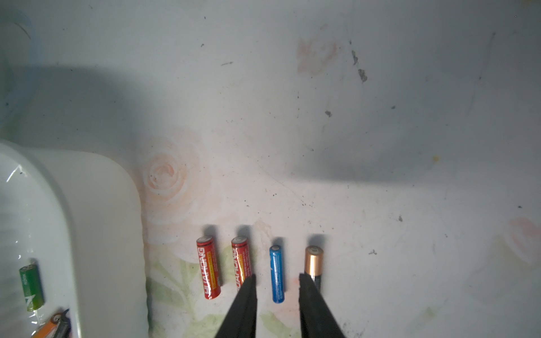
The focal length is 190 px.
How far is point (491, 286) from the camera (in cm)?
14.3
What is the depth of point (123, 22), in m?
0.150
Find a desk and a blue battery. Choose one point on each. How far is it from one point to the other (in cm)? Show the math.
Desk: at (380, 146), depth ≈ 13.9 cm
Blue battery: at (276, 264), depth ≈ 15.3 cm
Offset across the image ≈ 11.5 cm
Depth offset = 15.3 - 13.9 = 1.4 cm
Straight-line distance = √(offset across the image² + depth offset²) = √(11.5² + 1.4²) = 11.6 cm
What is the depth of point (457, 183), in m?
0.136
